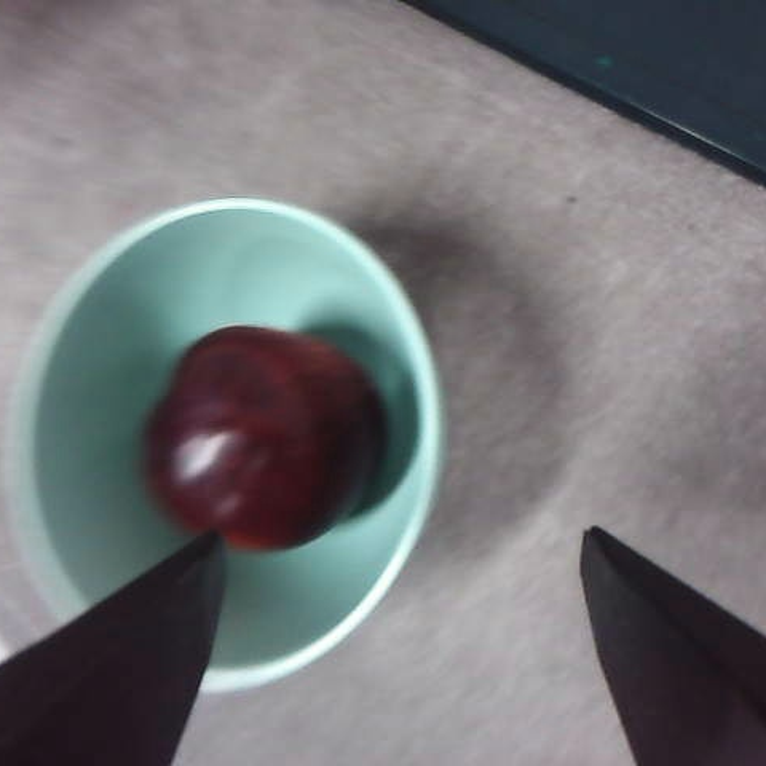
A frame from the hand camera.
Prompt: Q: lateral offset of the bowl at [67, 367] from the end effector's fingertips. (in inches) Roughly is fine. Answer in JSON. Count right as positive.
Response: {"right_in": -4}

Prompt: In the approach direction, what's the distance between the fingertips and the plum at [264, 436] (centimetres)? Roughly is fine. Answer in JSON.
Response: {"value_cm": 5}

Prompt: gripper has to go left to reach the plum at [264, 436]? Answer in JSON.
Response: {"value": true}

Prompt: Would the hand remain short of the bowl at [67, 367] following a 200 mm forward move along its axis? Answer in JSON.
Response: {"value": false}

